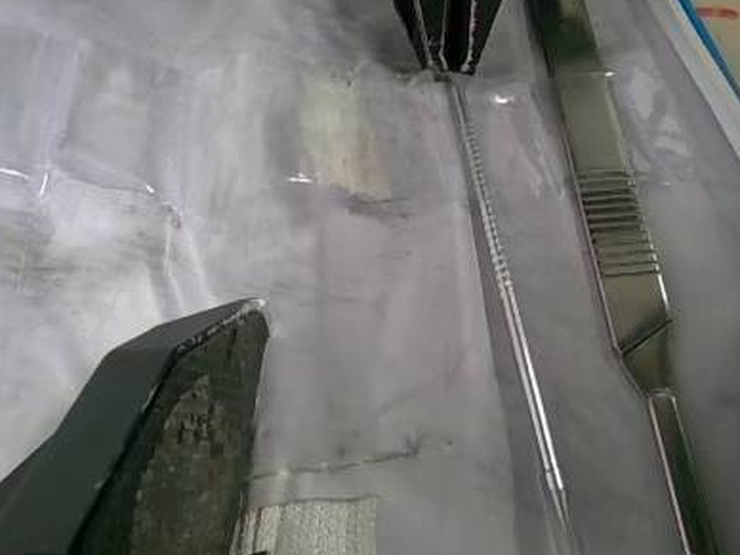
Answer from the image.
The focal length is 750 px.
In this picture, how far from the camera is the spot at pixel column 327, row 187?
Estimated at 11.7 cm.
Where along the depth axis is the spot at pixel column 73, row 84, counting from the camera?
13.0 cm from the camera.
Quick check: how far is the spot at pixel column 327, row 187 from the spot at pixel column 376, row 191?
About 0.8 cm.
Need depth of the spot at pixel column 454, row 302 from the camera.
About 10.6 cm from the camera.
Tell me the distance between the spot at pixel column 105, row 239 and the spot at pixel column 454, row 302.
Close to 5.1 cm.
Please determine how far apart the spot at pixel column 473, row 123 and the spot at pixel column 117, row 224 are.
Estimated: 5.8 cm.
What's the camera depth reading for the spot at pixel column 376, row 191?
It's about 11.7 cm away.
